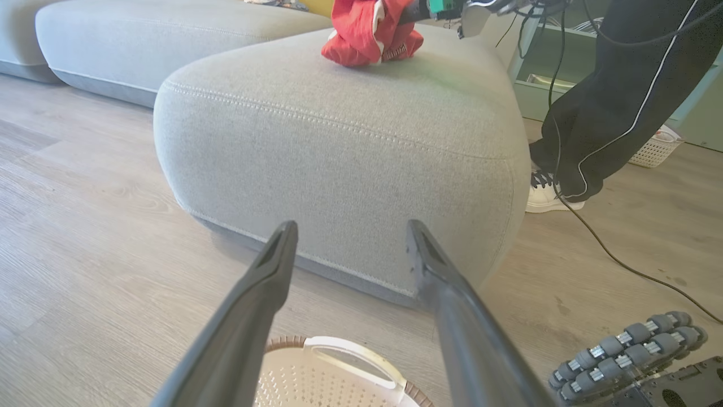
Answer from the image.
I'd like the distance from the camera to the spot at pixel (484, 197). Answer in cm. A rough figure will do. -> Close to 31 centimeters.
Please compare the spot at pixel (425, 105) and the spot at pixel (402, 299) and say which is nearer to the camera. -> The spot at pixel (425, 105) sits closer.
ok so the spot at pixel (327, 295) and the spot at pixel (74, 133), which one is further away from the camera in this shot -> The spot at pixel (74, 133) is more distant.
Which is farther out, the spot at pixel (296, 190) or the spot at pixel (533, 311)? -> The spot at pixel (533, 311) is deeper.
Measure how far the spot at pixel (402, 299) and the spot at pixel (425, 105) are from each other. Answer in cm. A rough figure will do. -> Around 29 centimeters.
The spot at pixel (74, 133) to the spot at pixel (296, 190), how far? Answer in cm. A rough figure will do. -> Best guess: 101 centimeters.
